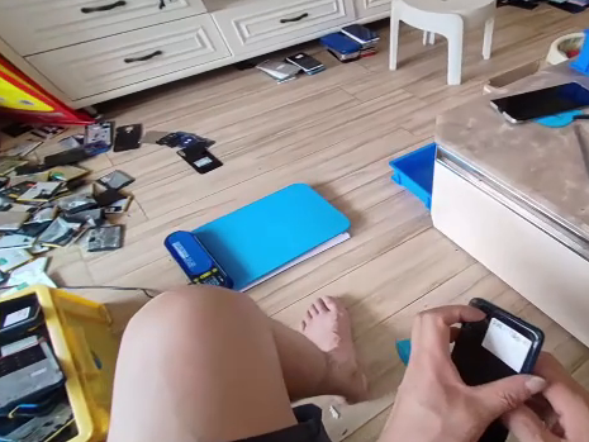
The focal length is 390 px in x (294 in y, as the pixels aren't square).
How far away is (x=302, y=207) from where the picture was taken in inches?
38.78

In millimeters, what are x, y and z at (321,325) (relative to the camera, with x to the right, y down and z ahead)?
(59, 257, 788)

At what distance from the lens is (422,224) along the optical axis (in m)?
0.900

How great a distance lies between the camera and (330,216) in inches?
37.22

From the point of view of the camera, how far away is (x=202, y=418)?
316 millimetres

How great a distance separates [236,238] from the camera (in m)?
0.968

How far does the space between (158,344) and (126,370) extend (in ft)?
0.114

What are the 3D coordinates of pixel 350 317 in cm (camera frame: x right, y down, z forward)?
(11.5, 25.0, 80.5)

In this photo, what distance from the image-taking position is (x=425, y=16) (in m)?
1.017

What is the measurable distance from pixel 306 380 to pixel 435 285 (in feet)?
1.383

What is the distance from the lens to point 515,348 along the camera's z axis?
0.941 ft

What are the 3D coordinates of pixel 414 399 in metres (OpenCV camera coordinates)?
(0.088, 0.169, 0.290)

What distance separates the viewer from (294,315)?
84.6 cm

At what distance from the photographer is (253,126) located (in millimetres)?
1253
